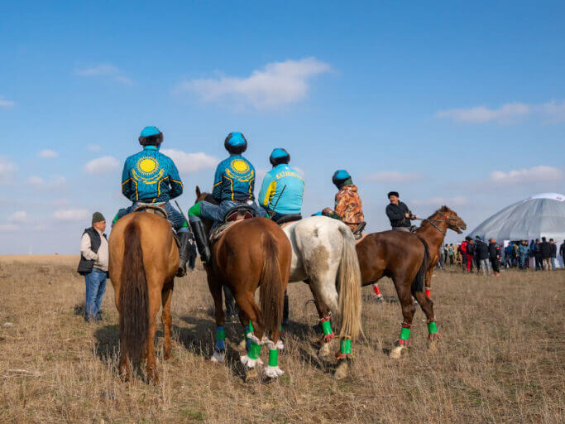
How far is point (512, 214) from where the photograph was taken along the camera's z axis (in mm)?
50467

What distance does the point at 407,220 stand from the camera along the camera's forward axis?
11.2 meters

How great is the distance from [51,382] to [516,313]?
1008 centimetres

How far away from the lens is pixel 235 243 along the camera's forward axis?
566cm

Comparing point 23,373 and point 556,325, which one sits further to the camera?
point 556,325

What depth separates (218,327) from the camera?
6.86 meters

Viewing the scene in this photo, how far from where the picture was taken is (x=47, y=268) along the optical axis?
2619 centimetres

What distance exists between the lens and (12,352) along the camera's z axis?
21.9 ft

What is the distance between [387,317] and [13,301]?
970 centimetres

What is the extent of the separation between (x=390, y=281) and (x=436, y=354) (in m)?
14.6

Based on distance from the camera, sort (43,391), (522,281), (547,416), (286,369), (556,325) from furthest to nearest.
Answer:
(522,281) > (556,325) > (286,369) > (43,391) > (547,416)

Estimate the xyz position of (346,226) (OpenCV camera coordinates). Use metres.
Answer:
(0.97, 0.22, 6.81)

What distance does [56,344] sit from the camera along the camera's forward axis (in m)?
7.30

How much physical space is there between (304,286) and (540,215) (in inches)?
1528

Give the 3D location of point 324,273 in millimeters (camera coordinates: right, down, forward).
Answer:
(626, 913, 6629)

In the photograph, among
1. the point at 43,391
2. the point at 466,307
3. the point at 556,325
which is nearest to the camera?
the point at 43,391

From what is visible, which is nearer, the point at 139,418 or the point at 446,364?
the point at 139,418

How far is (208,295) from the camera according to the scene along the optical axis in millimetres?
14745

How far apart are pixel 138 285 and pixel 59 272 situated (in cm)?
2177

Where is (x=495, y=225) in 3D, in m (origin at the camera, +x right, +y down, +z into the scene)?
(23.86, 1.54, 49.89)

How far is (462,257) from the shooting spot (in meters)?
34.3

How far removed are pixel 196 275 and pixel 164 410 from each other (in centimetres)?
2042

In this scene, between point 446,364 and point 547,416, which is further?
point 446,364
